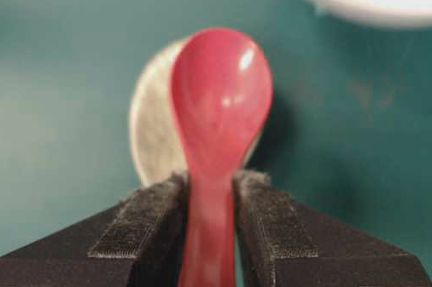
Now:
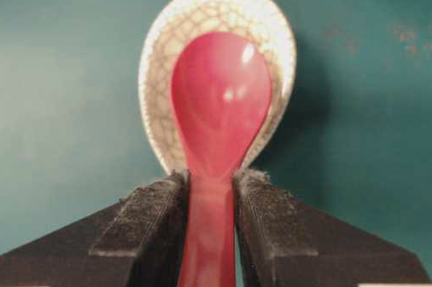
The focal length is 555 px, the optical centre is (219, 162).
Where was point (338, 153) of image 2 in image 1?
[300, 189]
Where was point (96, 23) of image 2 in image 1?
[96, 65]
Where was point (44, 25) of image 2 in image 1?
[50, 63]
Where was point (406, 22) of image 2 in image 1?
[363, 82]
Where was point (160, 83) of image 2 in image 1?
[150, 119]
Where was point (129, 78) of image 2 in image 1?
[122, 114]
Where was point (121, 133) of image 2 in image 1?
[111, 161]
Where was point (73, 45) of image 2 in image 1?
[74, 83]
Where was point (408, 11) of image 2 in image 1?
[365, 73]
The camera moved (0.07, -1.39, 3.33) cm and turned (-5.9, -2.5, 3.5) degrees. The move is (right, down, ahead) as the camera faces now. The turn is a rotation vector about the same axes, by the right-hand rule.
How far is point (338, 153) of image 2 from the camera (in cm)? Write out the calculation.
Same point in image 1: (300, 189)
Lens distortion: small
With the camera's turn undone = (300, 189) rotated by (5.9, 2.5, -3.5) degrees = (325, 126)
Parallax in y = 126 - 153 = -27 px
Pixels from centre = 126 - 162 = -36 px
Depth = (focal length * move down - pixels from centre * move ahead) / parallax = (555 * (-1.39) - (-36) * 3.33) / (-27) = (-771.45 - (-119.88)) / (-27) = -651.57 / (-27) = 24.1 cm
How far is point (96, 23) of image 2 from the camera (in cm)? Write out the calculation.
Same point in image 1: (96, 65)
Lens distortion: small
With the camera's turn undone = (96, 65) rotated by (5.9, 2.5, -3.5) degrees = (111, 13)
Parallax in x = 111 - 96 = 15 px
Pixels from centre = 111 - 219 = -108 px
Depth = (focal length * move right - pixels from centre * move ahead) / parallax = (555 * 0.07 - (-108) * 3.33) / 15 = (38.85 - (-359.64)) / 15 = 398.49 / 15 = 26.6 cm
